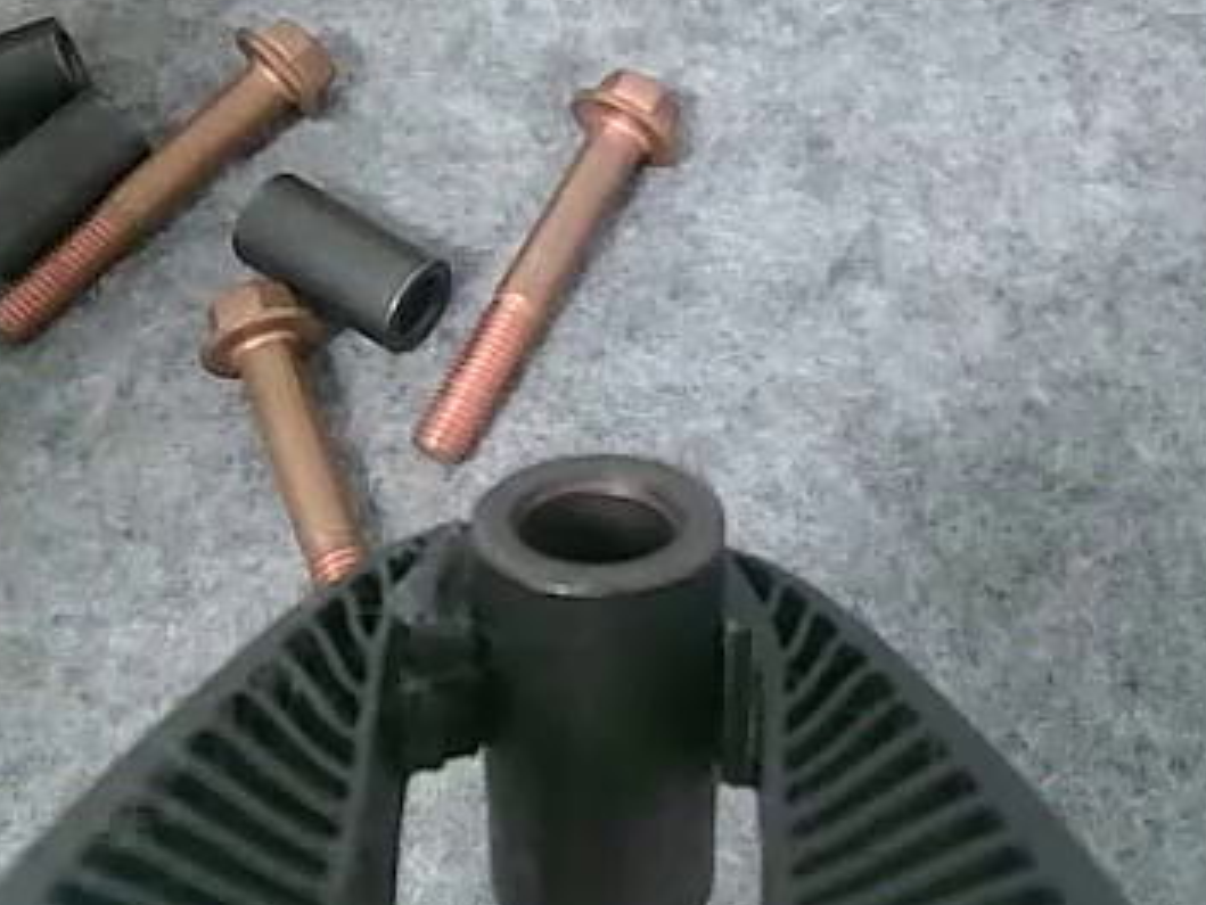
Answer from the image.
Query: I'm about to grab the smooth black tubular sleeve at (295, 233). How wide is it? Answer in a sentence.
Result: To grasp the smooth black tubular sleeve at (295, 233), the gripper must open about 0.017 m.
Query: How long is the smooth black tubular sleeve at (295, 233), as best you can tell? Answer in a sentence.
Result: The estimated length of the smooth black tubular sleeve at (295, 233) is 0.037 m.
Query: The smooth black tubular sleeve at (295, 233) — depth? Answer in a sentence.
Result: The distance from the camera to the smooth black tubular sleeve at (295, 233) comes out to 0.260 m.
